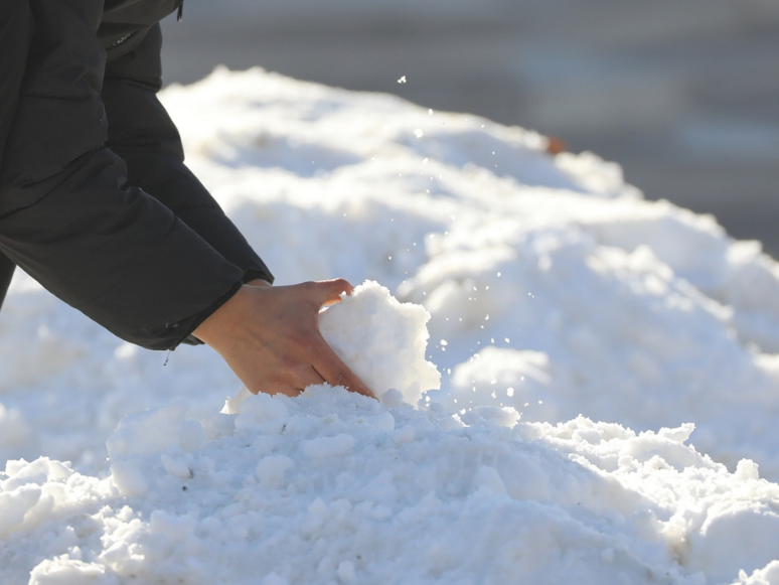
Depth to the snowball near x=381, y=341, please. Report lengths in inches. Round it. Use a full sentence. Measured from the camera, the snowball near x=381, y=341 is 46 in away.
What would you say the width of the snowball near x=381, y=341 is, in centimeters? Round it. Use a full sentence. The span of the snowball near x=381, y=341 from edge to edge is 10 cm.
